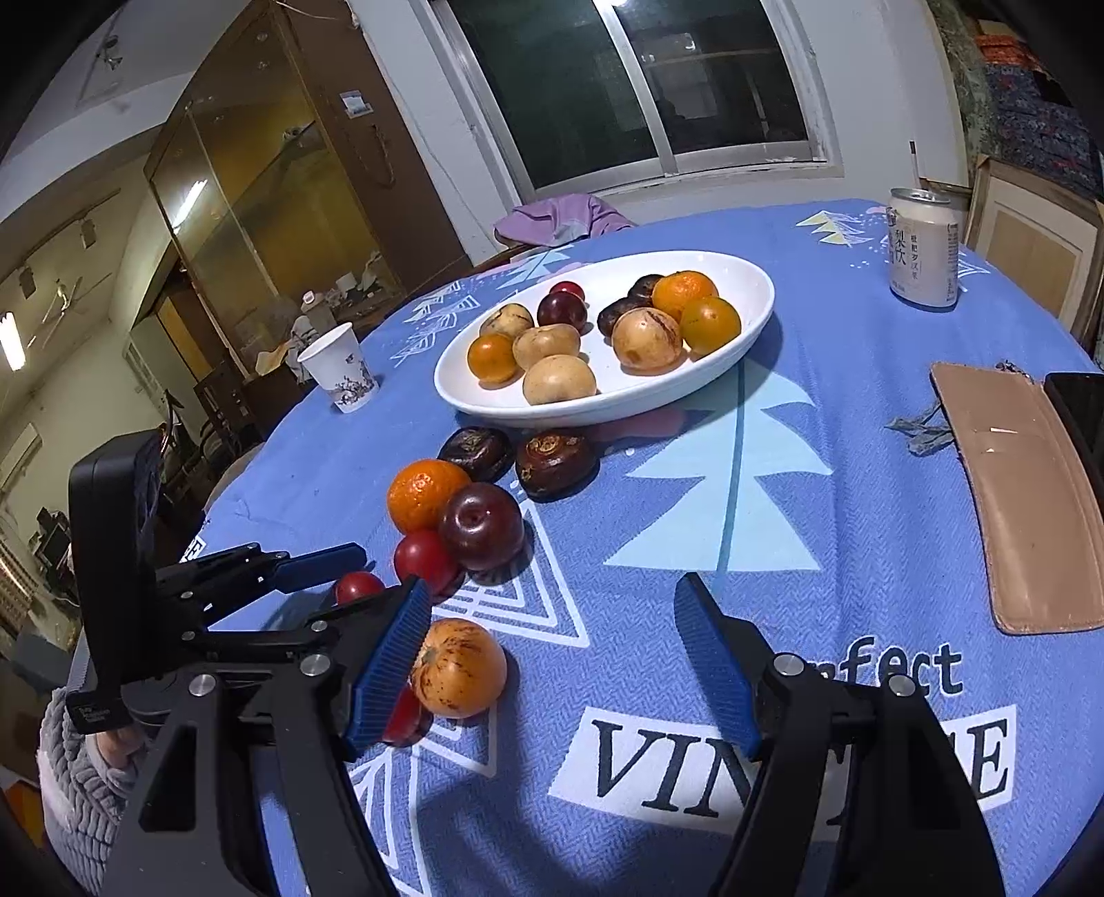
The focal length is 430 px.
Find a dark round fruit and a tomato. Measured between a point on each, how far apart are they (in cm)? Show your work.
Dark round fruit: pixel (481, 452), depth ~ 24.1 cm
Tomato: pixel (423, 555), depth ~ 18.4 cm
Gap in the image plane ~ 5.2 cm
Depth gap = 24.1 - 18.4 = 5.7 cm
Total distance = sqrt(gap in the image plane**2 + depth gap**2) = sqrt(5.2**2 + 5.7**2) = 7.7 cm
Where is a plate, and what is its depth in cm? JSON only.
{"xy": [742, 281], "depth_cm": 27.6}
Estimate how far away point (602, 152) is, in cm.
119.3
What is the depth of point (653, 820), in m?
0.092
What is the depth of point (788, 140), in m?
0.920
